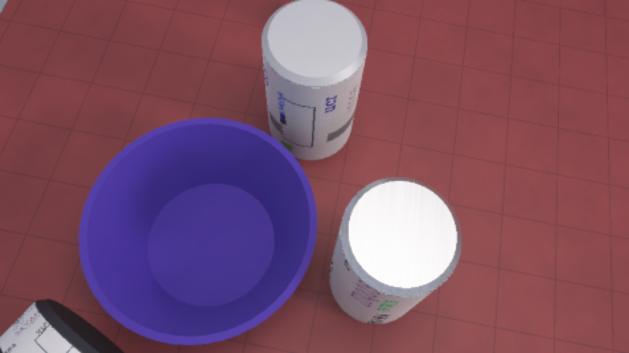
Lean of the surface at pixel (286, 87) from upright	0°
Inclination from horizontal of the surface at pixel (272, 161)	64°
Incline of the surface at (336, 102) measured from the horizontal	90°
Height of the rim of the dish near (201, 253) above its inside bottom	5 cm
